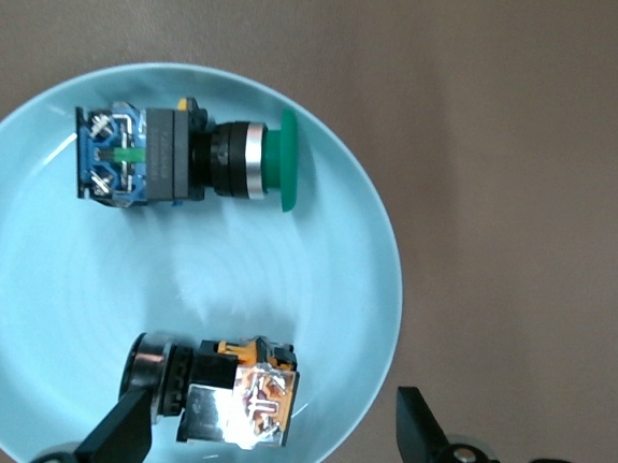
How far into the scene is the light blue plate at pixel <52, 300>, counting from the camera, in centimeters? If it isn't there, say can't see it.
17.6 centimeters
